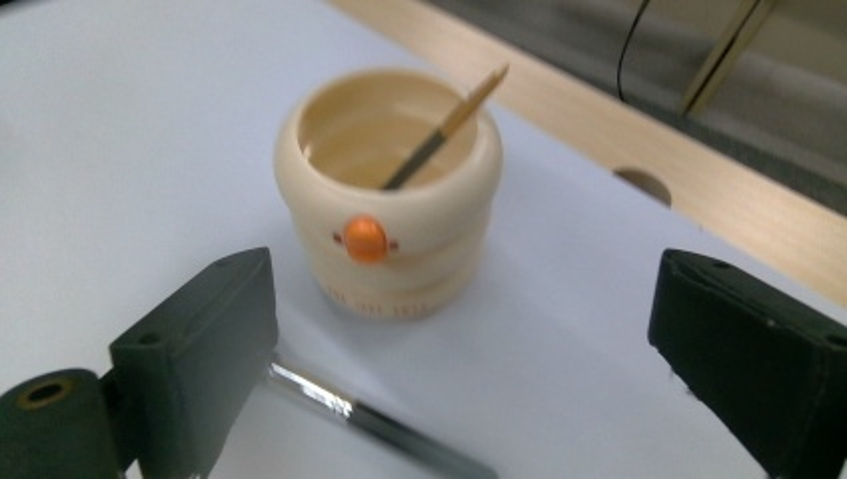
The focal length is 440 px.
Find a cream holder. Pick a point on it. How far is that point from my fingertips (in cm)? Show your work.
Where the fingertips would meet: pixel (457, 263), depth: about 11.2 cm
Cream holder: pixel (392, 264), depth: about 19.2 cm
Ahead = object depth - fingertip depth = 19.2 - 11.2 = 8.0 cm
Right of the fingertips: about -2.2 cm
Down from the fingertips: about 0.5 cm
Straight-line distance = sqrt(ahead^2 + right^2 + down^2) = sqrt(8.0^2 + (-2.2)^2 + 0.5^2) = 8.3 cm
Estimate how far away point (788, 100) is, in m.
1.188
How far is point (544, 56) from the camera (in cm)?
153.4
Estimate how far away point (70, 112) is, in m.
0.332
